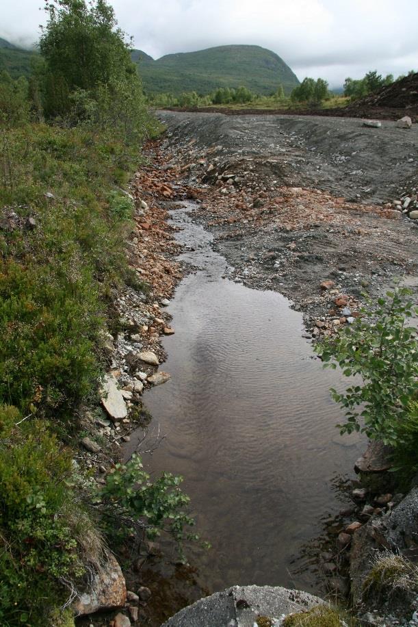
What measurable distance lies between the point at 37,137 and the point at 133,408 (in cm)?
1112

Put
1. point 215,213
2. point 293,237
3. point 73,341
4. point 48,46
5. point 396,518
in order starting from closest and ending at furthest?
point 396,518
point 73,341
point 293,237
point 215,213
point 48,46

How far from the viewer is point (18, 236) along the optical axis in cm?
730

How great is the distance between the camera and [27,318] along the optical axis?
5.75 m

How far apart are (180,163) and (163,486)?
2554cm

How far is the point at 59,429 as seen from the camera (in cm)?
503

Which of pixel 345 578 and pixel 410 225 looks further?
pixel 410 225

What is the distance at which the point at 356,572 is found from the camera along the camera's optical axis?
4.16 meters

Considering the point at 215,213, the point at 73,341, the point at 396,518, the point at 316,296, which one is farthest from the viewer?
the point at 215,213

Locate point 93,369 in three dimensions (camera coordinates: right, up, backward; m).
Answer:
(-1.66, -0.80, -5.71)

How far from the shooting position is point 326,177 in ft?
64.8

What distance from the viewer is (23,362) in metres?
5.08

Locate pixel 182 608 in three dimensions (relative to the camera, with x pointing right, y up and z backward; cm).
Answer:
(-26, -286, -386)

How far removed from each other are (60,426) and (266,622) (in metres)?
3.27

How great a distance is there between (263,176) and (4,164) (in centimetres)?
1294

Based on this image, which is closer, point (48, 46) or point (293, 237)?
point (293, 237)

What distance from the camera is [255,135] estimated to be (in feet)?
88.4

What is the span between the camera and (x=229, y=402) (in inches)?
283

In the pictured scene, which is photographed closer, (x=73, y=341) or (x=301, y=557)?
(x=301, y=557)

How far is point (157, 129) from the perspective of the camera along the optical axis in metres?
32.1

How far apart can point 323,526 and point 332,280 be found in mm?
7648

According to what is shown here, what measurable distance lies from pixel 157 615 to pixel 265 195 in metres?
16.7

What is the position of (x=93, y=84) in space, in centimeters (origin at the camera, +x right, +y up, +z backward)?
(-794, 1571, -2733)
